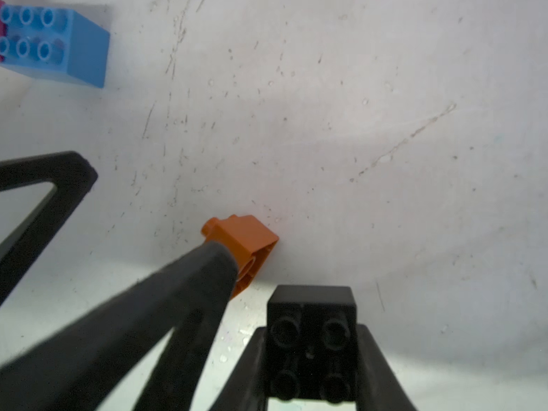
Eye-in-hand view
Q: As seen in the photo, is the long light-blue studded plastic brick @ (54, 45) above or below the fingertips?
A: The long light-blue studded plastic brick @ (54, 45) appears above the fingertips in the photo.
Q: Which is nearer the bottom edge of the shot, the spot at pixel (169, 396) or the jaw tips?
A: The spot at pixel (169, 396) is nearer the bottom of the shot than the jaw tips.
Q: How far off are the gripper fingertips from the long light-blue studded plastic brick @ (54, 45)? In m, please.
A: Something like 0.188 meters.
